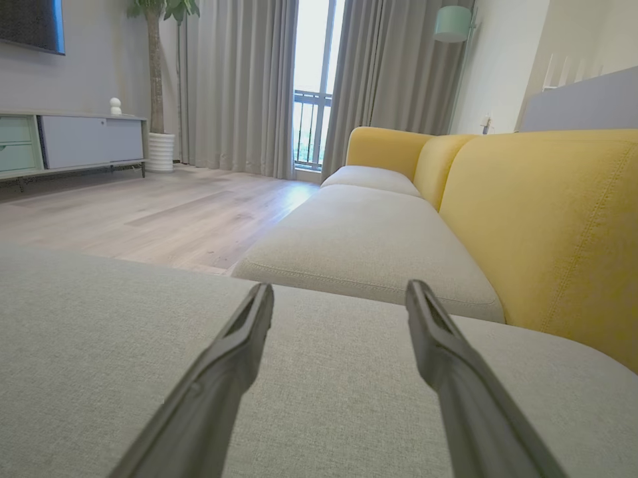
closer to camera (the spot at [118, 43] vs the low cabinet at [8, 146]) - the low cabinet at [8, 146]
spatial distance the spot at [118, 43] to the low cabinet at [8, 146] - 1.60 m
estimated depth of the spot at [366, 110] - 3.54 m
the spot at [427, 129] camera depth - 3.48 m
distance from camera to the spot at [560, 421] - 0.27 m
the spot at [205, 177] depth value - 3.33 m
